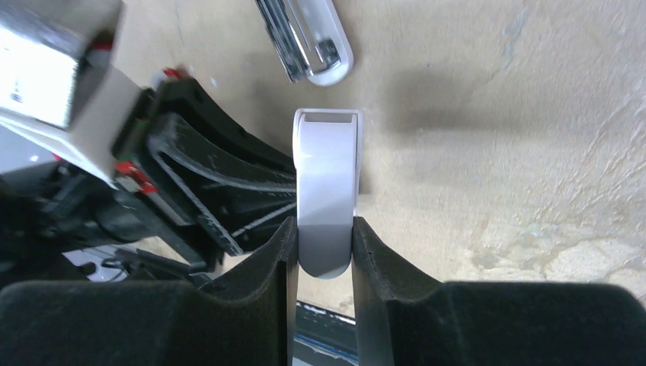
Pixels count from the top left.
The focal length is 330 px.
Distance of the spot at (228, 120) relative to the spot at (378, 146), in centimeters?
8.7cm
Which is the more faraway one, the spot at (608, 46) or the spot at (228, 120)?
The spot at (228, 120)
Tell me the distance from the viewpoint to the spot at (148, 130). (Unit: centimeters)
14.6cm
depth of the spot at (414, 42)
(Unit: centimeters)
15.5cm
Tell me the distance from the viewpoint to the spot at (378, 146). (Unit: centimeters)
19.7cm
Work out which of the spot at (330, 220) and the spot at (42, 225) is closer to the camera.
The spot at (330, 220)
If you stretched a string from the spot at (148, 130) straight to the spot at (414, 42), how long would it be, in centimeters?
12.8cm
